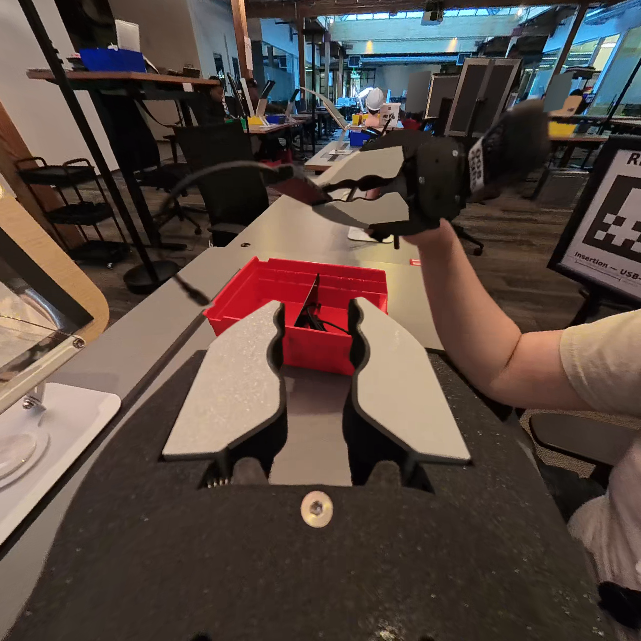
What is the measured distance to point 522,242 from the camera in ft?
8.625

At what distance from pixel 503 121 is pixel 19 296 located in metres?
0.479

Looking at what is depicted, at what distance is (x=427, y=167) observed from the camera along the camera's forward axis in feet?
0.819

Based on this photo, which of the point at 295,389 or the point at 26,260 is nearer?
the point at 26,260

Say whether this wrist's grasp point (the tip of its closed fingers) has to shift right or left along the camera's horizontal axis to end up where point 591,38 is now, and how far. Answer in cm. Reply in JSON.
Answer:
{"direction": "right", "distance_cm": 481.5}

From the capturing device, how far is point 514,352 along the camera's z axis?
0.372 metres

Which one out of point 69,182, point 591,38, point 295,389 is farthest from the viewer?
point 591,38

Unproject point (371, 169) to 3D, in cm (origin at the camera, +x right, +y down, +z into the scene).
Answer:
(4.6, -13.8, 24.5)

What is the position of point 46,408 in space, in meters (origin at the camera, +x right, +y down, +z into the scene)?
(-0.412, 0.132, 0.404)

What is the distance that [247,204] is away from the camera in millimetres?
1491

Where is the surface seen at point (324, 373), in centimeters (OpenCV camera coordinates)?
(0.6, 9.1, 46.5)

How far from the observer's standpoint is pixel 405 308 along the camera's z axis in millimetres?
620

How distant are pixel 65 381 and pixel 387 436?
590mm

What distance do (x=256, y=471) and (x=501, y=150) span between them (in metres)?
0.251

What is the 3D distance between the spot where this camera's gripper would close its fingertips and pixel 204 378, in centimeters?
7.6

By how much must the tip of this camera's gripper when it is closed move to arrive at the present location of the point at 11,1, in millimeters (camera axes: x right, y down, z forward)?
(-3793, -3913, 3162)

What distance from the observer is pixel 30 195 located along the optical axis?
2.119m

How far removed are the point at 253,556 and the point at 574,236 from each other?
94.0 cm

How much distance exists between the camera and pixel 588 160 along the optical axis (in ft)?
13.656

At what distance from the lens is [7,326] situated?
279 mm

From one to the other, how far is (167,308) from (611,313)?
8.069 feet

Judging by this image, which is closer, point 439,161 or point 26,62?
point 439,161

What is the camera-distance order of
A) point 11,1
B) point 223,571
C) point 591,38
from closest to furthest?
1. point 223,571
2. point 11,1
3. point 591,38

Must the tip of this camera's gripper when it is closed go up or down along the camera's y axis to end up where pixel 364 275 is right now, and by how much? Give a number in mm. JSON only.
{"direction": "up", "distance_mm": 84}

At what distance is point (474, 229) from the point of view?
2.889m

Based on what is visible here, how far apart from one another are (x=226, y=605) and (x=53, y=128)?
6.111 metres

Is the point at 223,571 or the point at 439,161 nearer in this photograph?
the point at 223,571
